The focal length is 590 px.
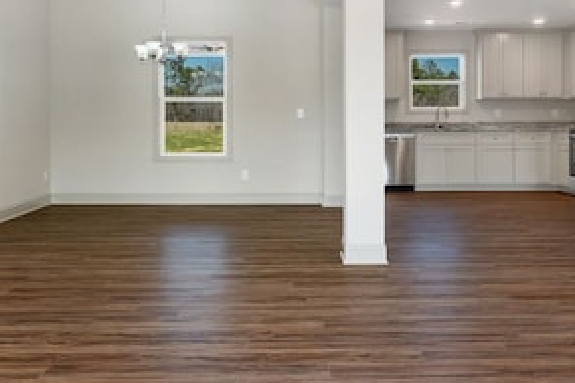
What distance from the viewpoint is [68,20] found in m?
6.86

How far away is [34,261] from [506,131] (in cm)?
649

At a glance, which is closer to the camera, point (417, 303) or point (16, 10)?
point (417, 303)

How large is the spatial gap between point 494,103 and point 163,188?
515cm

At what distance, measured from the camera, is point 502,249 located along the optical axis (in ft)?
15.1

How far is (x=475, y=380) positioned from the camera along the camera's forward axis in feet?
7.70

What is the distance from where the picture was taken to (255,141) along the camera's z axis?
700 cm

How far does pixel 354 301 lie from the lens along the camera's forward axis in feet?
11.0

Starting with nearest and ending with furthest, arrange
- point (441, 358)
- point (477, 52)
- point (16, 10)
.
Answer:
point (441, 358) → point (16, 10) → point (477, 52)

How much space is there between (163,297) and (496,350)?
1.83 metres

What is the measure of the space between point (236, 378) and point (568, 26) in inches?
304

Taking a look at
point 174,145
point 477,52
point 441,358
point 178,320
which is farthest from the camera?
point 477,52

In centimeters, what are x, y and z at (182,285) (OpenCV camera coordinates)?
(-64, 56, 370)

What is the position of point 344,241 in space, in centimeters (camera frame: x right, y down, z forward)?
(40, 34, 417)

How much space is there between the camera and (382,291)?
3528 millimetres

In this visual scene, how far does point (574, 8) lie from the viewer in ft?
22.3

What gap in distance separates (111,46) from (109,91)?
54cm

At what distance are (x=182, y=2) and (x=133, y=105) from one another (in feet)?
4.45

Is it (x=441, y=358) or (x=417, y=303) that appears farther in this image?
(x=417, y=303)

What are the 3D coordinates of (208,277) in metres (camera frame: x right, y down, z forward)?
(-0.50, 0.54, 3.87)

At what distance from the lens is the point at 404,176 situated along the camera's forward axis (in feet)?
27.6

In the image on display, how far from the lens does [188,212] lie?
260 inches

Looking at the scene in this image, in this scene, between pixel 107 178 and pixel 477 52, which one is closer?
pixel 107 178
